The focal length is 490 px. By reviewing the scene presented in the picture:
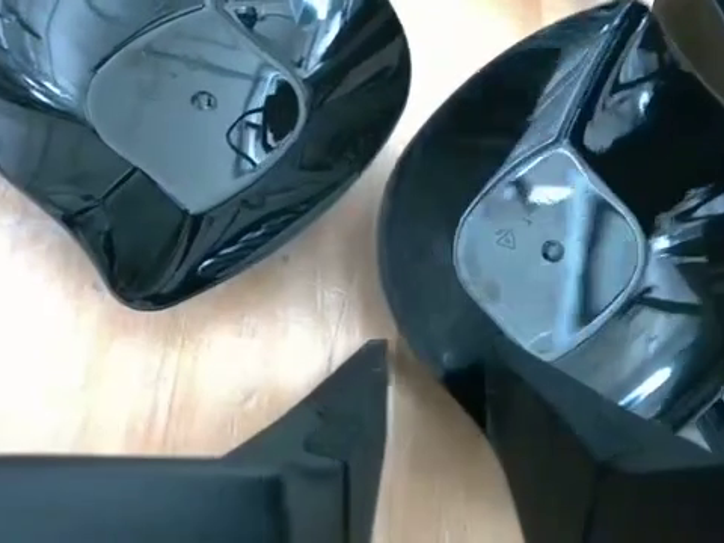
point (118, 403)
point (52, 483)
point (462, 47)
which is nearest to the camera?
point (52, 483)

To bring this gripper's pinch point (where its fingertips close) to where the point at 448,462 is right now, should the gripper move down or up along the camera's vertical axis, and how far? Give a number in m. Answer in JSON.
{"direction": "down", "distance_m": 0.022}

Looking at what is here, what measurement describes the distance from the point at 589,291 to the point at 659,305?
16mm

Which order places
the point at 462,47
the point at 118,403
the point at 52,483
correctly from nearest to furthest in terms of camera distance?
the point at 52,483
the point at 118,403
the point at 462,47

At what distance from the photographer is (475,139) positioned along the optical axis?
105mm

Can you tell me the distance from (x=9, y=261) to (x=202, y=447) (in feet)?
0.167

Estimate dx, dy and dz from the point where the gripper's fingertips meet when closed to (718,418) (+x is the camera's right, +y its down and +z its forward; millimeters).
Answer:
(76, 19, 11)

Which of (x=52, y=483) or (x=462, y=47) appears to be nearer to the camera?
(x=52, y=483)

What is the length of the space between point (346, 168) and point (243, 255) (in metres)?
0.028

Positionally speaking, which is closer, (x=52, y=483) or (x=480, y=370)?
(x=52, y=483)

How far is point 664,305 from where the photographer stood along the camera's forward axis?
10.3cm

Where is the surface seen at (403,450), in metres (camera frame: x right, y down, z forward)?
(0.009, 0.038, 0.103)

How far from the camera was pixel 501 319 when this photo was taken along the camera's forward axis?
0.104 m

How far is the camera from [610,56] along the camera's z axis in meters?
0.099

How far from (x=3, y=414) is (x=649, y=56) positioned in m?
0.142

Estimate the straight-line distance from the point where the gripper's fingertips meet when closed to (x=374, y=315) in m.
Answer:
0.016

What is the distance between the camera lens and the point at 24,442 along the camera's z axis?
0.086 meters

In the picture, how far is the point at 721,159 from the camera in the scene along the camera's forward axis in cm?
10.0

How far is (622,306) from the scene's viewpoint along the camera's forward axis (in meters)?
0.105

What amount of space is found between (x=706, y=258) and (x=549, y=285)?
0.035 metres

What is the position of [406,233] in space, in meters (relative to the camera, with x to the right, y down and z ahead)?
(0.010, -0.008, 0.103)

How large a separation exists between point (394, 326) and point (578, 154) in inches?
2.24

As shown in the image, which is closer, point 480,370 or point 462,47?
point 480,370

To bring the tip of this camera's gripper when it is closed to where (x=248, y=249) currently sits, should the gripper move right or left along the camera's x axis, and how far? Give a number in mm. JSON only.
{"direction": "left", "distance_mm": 37}

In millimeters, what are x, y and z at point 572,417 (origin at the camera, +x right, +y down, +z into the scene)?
(30, 20, 67)

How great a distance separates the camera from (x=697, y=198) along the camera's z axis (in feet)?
0.340

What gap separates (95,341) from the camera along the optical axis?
0.309 feet
